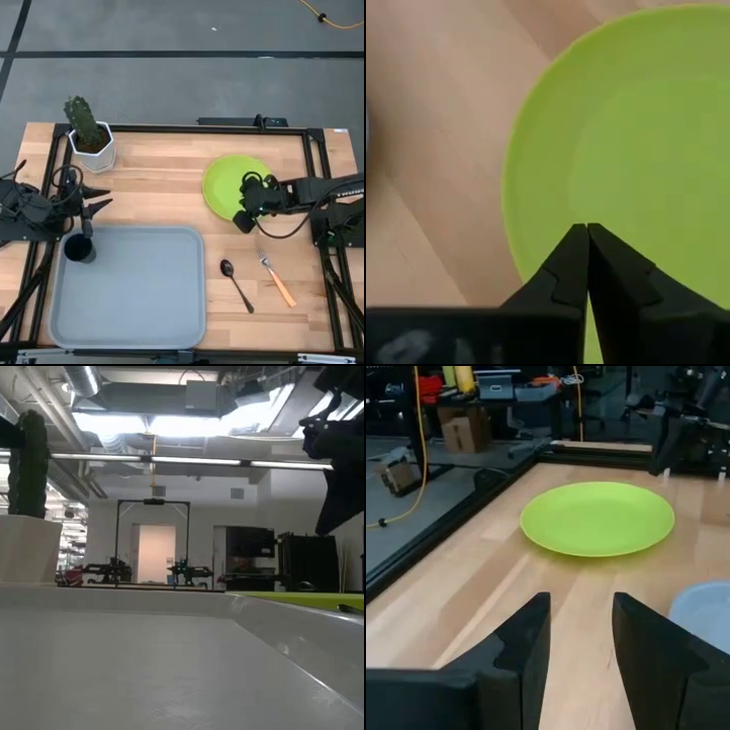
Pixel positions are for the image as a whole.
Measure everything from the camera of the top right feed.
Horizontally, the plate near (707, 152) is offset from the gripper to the right.
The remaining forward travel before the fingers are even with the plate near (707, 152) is 11.5 centimeters.
